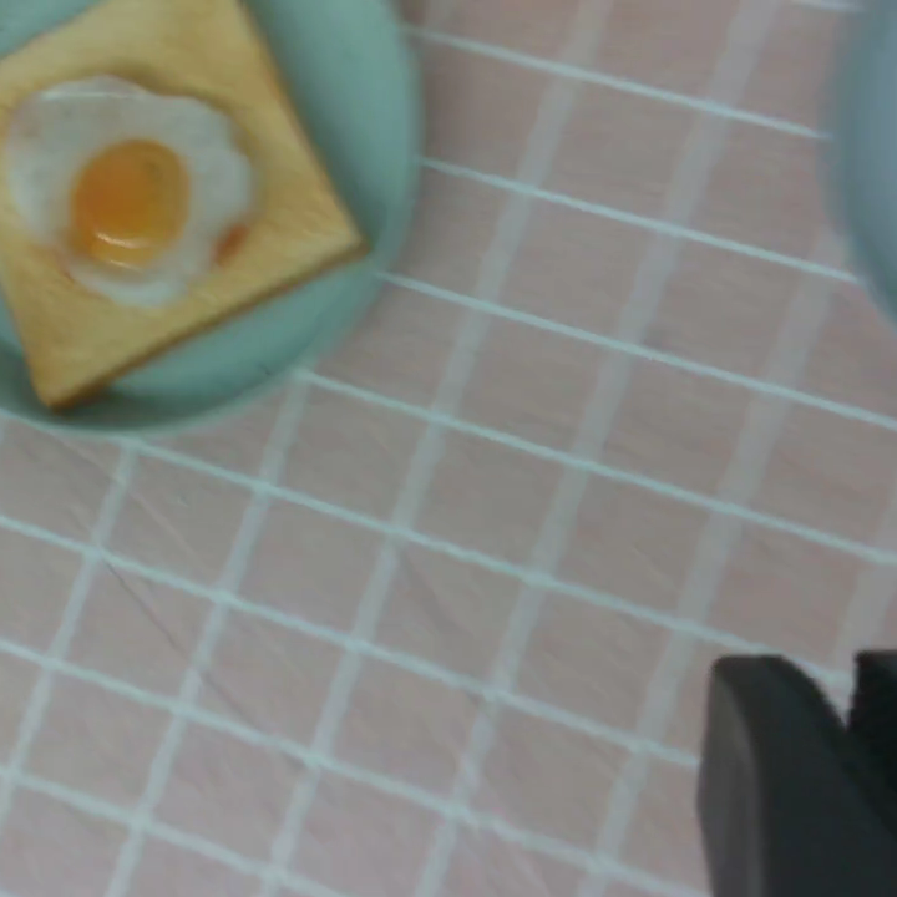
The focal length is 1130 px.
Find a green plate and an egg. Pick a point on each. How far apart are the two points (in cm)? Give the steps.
Green plate: at (339, 47), depth ≈ 38.1 cm
Egg: at (128, 172), depth ≈ 36.9 cm
Difference in the image plane ≈ 8.2 cm
Depth difference = 38.1 - 36.9 = 1.2 cm
Straight-line distance = sqrt(difference in the image plane^2 + depth difference^2) = sqrt(8.2^2 + 1.2^2) = 8.3 cm
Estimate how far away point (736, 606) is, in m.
0.35
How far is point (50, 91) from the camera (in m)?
0.38
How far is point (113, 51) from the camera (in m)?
0.38
